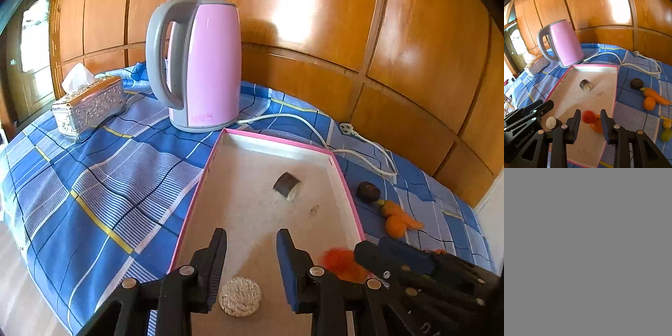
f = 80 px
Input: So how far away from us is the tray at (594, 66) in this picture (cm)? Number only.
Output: 29.1
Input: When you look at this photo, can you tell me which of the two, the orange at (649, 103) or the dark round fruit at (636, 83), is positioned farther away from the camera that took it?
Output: dark round fruit
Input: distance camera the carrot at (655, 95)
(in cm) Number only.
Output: 15.8
